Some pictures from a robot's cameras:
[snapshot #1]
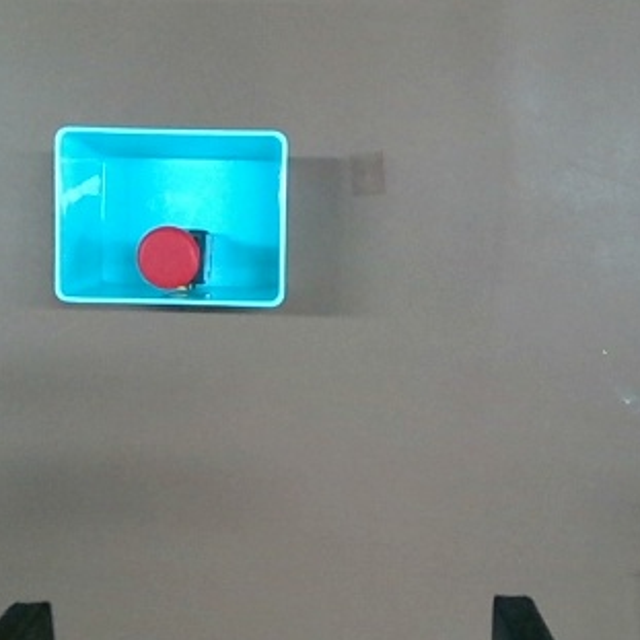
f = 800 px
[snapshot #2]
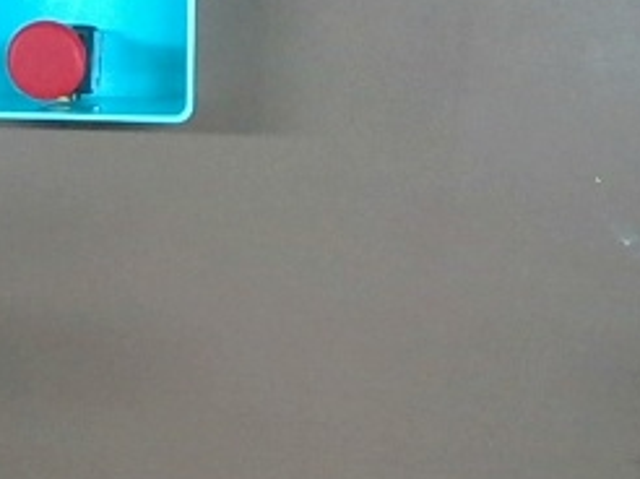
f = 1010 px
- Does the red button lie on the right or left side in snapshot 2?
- Left.
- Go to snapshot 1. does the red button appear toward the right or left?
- Left.
